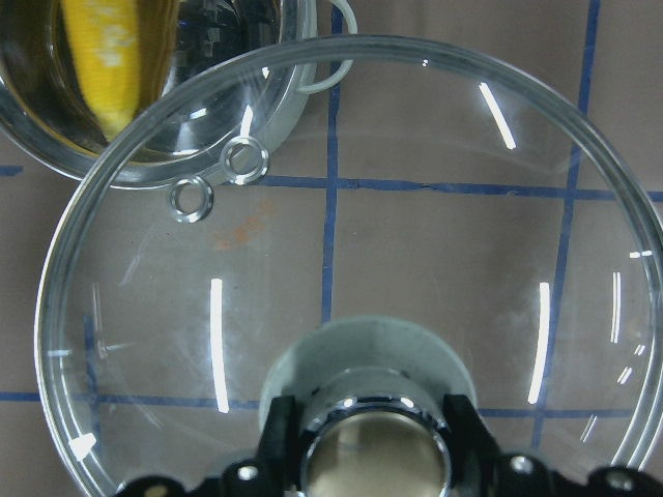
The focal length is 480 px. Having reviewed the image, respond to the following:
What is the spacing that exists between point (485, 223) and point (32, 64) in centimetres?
41.4

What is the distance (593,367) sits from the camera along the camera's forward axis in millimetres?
510

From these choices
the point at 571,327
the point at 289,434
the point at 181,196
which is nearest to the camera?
the point at 289,434

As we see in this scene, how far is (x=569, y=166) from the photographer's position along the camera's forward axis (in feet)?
1.55

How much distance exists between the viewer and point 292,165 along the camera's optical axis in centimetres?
47.0

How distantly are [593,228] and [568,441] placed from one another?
0.24m

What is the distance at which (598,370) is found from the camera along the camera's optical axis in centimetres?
51.1

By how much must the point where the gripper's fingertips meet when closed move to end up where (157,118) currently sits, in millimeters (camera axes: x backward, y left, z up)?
(-8, 73, 103)

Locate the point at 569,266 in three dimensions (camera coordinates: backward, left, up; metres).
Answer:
(-0.490, -0.240, -0.018)

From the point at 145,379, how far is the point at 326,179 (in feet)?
0.86

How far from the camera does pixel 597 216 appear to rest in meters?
0.48

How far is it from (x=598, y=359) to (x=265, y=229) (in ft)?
1.23

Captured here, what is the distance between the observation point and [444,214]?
47.9cm

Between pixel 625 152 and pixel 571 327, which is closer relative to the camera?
pixel 625 152

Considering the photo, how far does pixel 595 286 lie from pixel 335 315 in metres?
0.27

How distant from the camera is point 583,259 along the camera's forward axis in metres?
0.49

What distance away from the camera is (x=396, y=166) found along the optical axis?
0.47 m

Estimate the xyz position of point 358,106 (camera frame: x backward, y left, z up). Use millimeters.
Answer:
(-460, -24, 136)

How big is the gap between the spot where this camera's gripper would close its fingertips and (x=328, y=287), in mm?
333

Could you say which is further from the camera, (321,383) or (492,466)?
(321,383)

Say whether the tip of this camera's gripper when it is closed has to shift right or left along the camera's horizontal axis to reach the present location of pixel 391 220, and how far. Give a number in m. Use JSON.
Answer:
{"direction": "right", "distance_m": 0.045}

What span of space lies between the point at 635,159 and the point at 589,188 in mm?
51

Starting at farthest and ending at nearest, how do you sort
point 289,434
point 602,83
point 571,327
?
point 571,327 → point 602,83 → point 289,434

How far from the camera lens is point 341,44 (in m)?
0.17

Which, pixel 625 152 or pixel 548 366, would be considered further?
pixel 548 366

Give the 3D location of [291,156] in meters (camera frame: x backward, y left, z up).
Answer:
(-0.468, 0.041, 0.089)

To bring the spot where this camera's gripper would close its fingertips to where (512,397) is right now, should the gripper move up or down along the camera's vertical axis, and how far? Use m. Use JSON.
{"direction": "down", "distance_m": 0.102}
